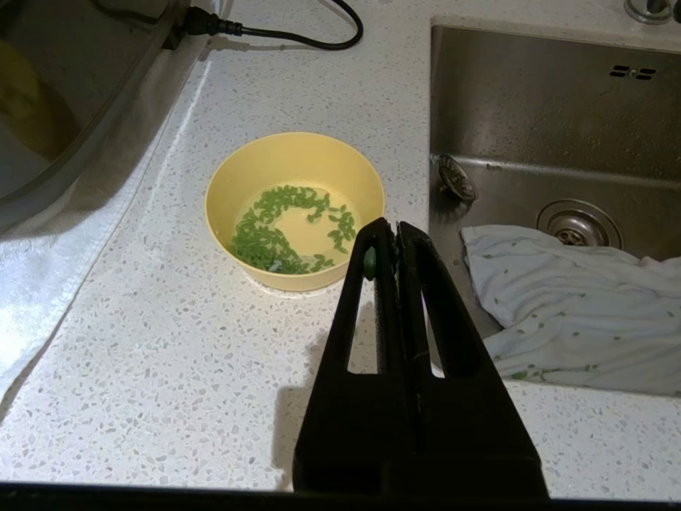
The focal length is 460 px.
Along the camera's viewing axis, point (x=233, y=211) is 12.3 in out.
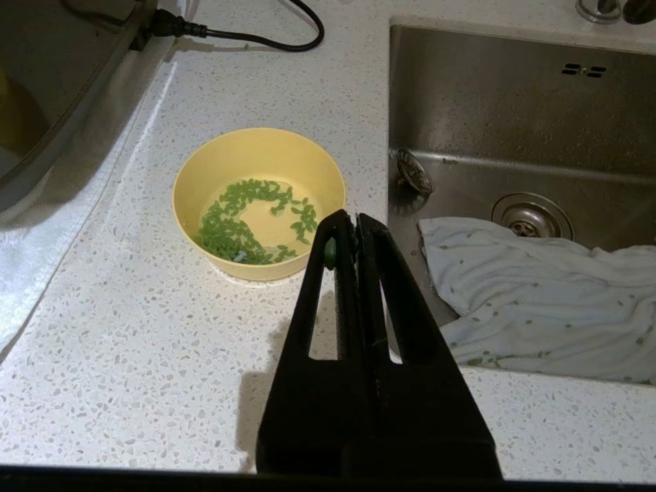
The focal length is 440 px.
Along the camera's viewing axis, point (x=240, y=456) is 9.9 in out.
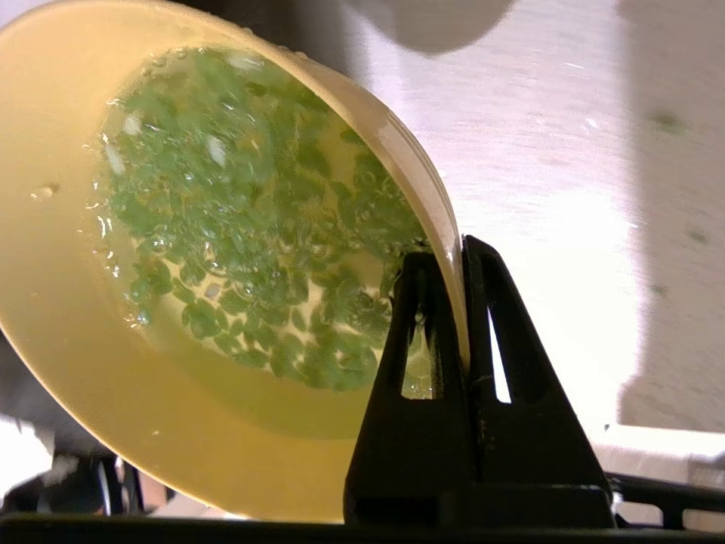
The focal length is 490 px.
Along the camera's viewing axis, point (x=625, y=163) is 10.7 in out.
